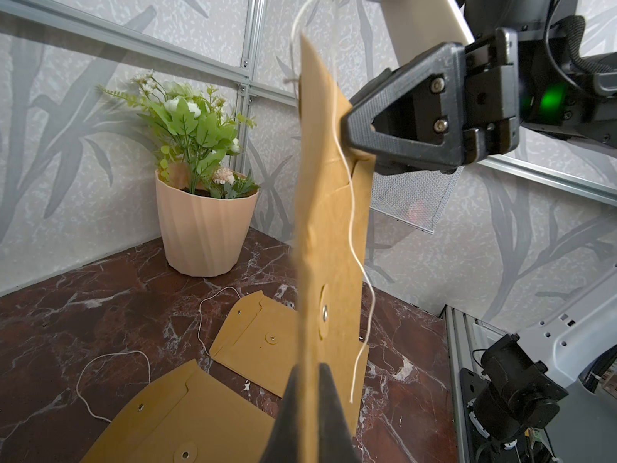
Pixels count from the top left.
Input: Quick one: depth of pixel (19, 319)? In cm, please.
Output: 38.5
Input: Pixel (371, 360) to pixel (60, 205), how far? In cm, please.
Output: 62.9
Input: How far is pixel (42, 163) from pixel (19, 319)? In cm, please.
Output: 23.2
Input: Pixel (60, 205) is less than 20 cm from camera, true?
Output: Nope.
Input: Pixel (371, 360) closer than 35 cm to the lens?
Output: Nope.
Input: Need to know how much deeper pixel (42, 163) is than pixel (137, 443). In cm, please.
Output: 13.8
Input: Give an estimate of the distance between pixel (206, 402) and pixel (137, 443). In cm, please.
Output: 8.0
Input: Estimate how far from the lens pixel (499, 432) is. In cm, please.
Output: 38.2
